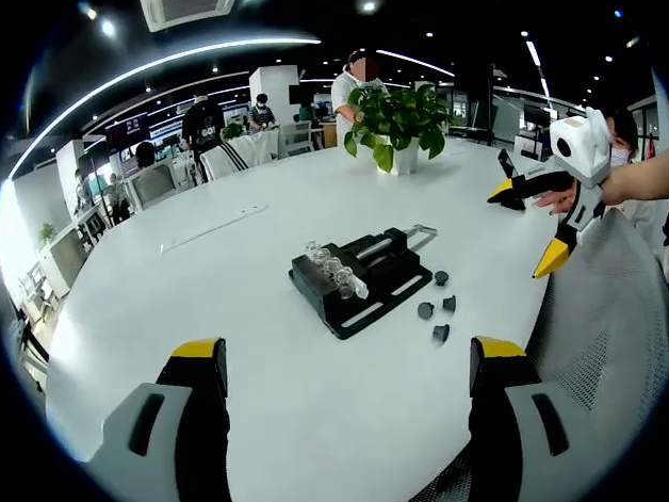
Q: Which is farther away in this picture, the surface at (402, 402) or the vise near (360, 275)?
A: vise near (360, 275)
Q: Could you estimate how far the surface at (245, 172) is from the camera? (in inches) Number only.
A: 38.5
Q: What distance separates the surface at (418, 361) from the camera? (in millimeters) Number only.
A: 186
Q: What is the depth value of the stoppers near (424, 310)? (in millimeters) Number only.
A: 226
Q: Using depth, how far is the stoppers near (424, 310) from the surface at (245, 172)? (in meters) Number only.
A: 1.019
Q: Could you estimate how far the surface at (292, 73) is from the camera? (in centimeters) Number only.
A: 383.4
